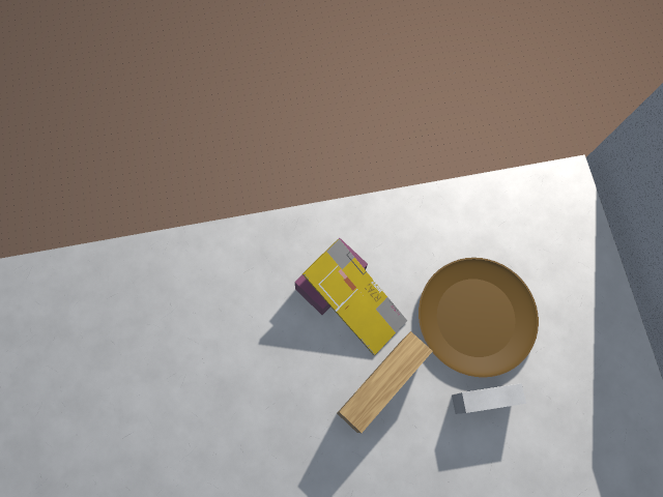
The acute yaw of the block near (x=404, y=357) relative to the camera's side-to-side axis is 47°.
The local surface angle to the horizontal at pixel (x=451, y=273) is 26°.
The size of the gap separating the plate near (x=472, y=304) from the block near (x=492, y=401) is 0.018 m.
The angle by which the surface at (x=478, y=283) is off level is 3°.
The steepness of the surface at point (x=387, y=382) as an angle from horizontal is 0°.
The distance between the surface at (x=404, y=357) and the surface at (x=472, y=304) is 0.186 m.
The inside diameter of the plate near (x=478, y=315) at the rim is 0.197 m.
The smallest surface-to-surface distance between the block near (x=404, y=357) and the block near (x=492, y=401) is 0.075 m.
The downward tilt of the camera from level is 73°.
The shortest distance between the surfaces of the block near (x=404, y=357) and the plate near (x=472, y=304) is 0.014 m.
